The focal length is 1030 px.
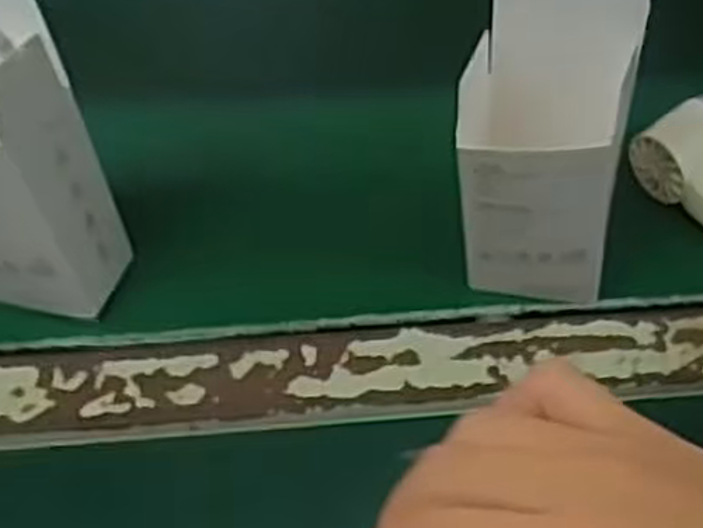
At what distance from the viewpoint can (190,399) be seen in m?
0.468

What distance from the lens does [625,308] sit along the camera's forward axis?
0.478 m

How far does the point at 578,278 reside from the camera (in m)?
0.465

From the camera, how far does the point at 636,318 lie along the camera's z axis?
46.6cm

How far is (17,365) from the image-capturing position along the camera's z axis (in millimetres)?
491

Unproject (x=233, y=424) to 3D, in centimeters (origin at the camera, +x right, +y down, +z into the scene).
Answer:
(-4.8, 7.0, 45.9)

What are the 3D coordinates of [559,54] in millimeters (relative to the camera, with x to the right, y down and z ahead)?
(79, -79, 391)

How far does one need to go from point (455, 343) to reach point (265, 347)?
0.278 ft

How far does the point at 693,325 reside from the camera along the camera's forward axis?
1.494 feet

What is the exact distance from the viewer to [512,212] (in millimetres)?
441

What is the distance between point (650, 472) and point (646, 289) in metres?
0.279

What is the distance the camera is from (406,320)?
0.487m

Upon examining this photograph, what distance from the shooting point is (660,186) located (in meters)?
0.503

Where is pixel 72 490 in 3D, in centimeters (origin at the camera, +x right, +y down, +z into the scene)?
(-11.1, 9.4, 44.8)
